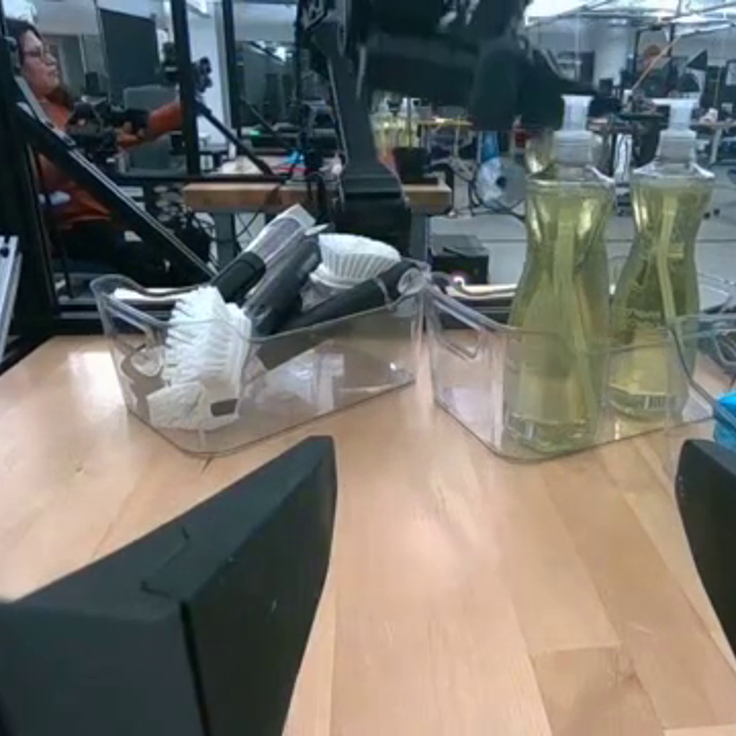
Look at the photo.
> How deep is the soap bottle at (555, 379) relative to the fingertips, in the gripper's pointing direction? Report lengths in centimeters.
approximately 36.2 cm
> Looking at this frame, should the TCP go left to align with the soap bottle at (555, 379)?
nope
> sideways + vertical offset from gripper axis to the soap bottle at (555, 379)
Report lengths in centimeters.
right 7.0 cm and down 12.3 cm
